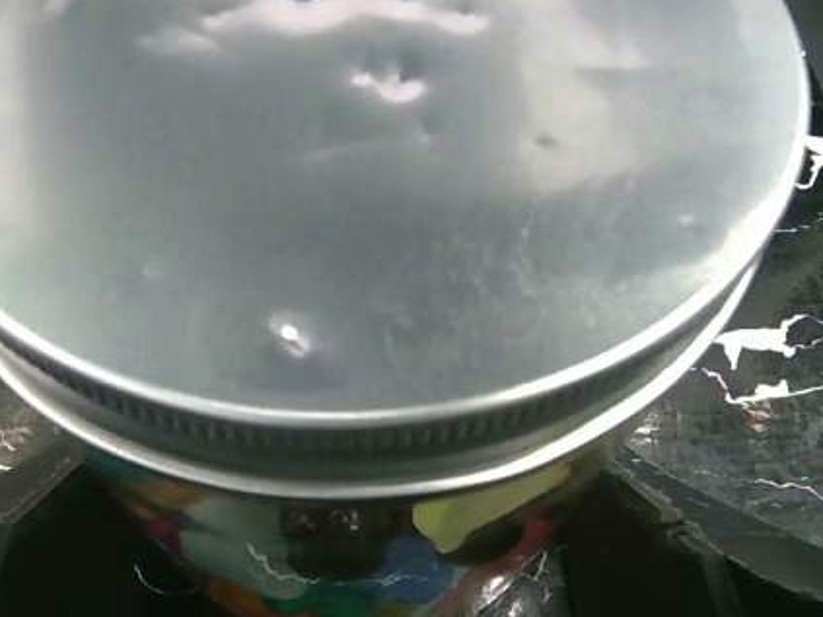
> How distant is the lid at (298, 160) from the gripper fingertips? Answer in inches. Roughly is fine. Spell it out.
four inches
